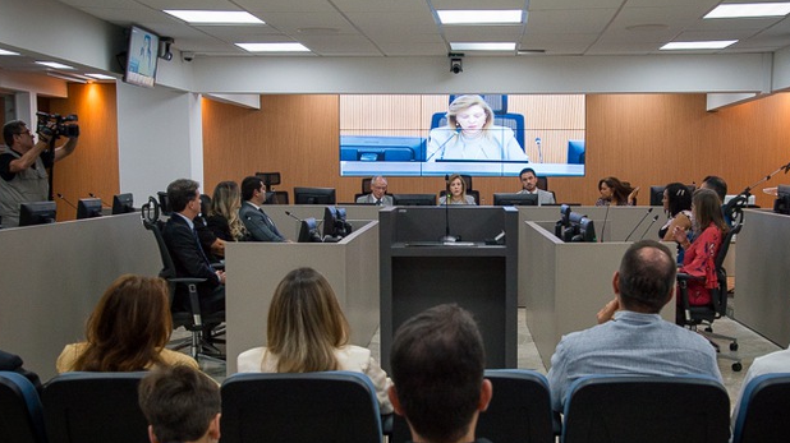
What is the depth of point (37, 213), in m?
5.230
